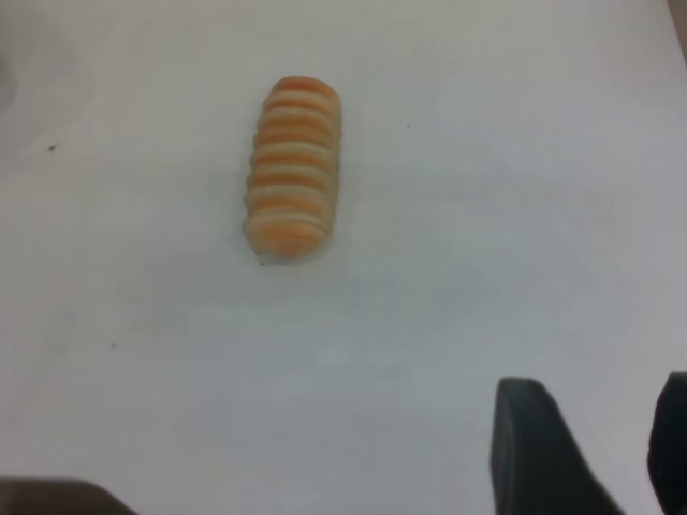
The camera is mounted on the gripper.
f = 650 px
[request] Say how much deeper pixel (340, 211) sits than pixel (324, 449). In cm, please.
[reply] 7.5 centimetres
[request] camera to pixel (154, 21) distance pls
In cm, please.
[reply] 56.0 centimetres
[request] How far from the camera would you say pixel (578, 226) is in cm?
[reply] 48.2 centimetres
